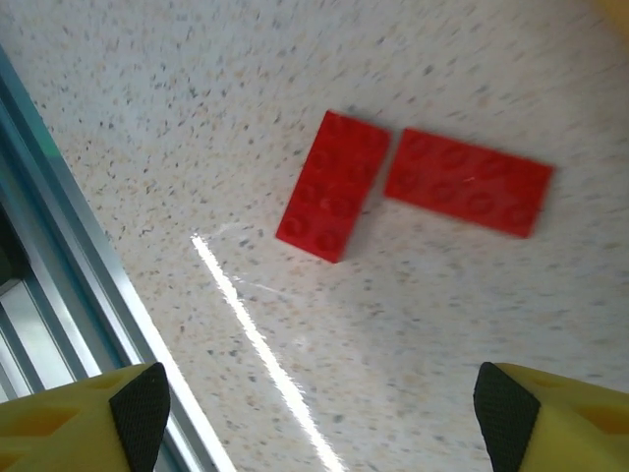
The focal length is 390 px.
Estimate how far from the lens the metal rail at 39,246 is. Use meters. roughly 0.228 m
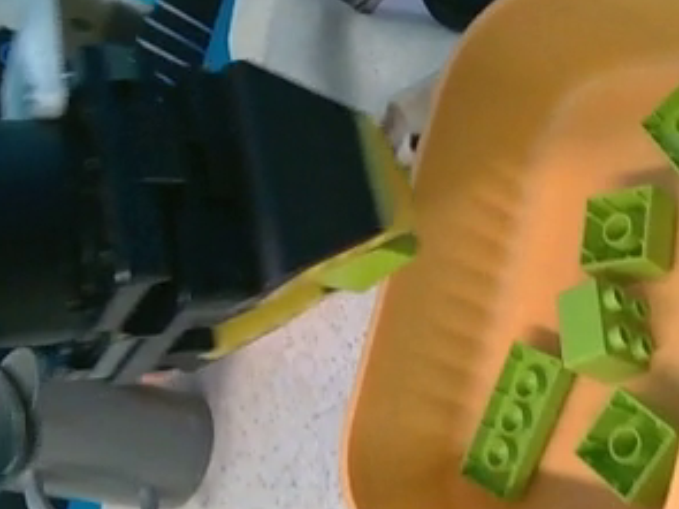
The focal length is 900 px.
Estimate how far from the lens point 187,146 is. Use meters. roughly 0.230 m
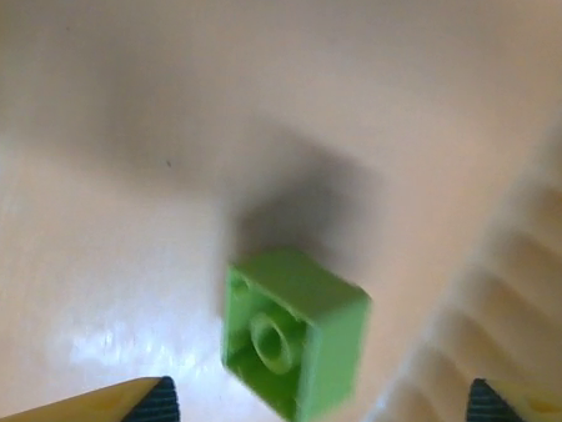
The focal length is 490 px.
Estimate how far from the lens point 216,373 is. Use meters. roughly 0.146 m
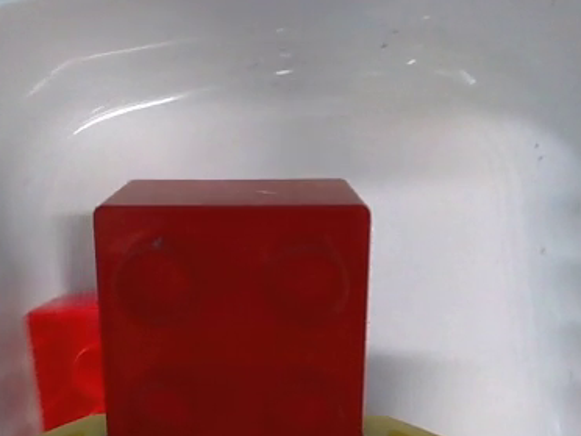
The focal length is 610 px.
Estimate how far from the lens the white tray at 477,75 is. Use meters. roughly 0.152 m
